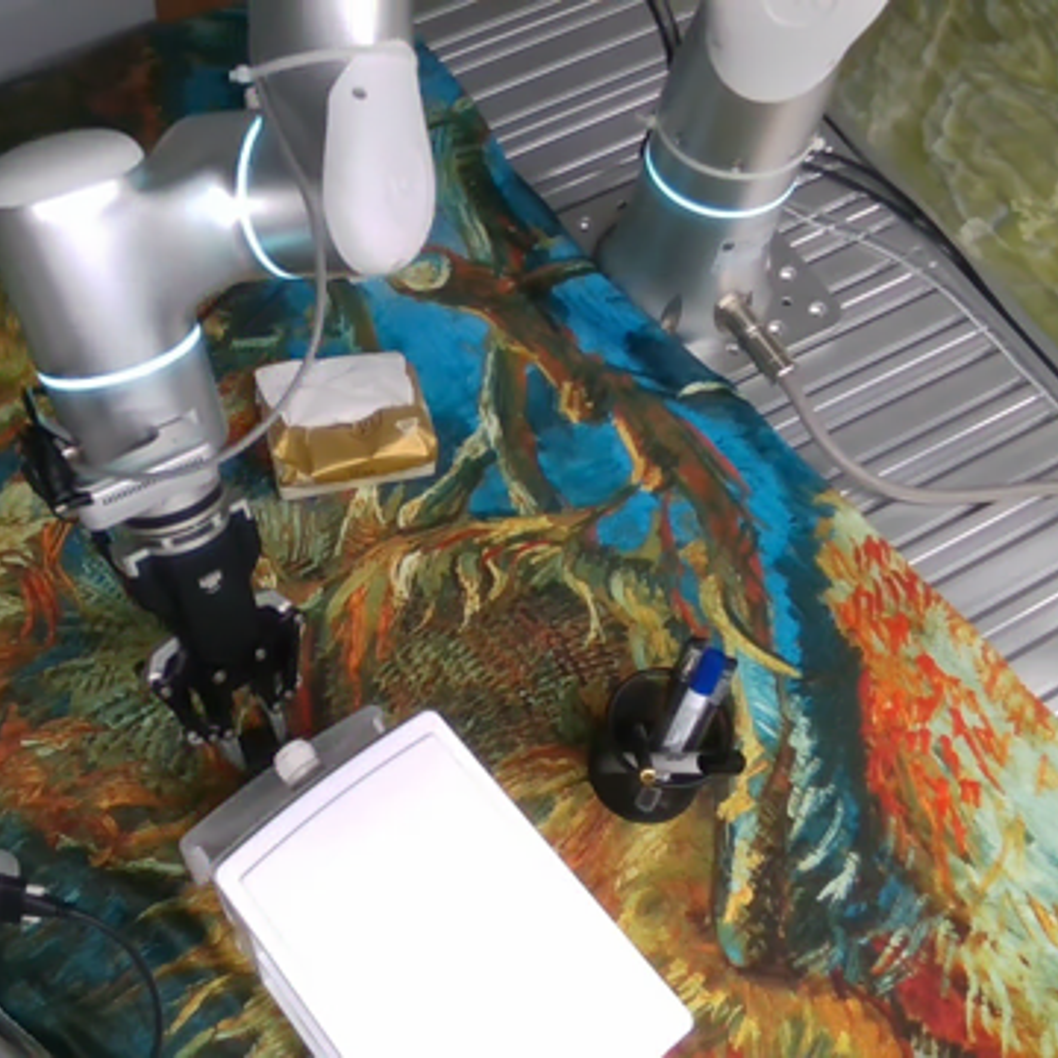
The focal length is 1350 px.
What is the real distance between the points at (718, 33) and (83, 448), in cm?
52.2
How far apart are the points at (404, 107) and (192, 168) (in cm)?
12.5
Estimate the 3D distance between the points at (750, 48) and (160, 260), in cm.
45.4
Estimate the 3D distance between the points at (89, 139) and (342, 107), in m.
0.140
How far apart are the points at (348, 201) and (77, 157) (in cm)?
14.7
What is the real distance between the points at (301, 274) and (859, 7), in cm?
41.8
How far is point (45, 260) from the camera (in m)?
0.735
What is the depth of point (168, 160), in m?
0.757
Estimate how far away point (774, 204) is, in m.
1.083
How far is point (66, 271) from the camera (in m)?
0.738
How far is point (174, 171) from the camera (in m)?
0.760
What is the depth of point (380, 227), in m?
0.763
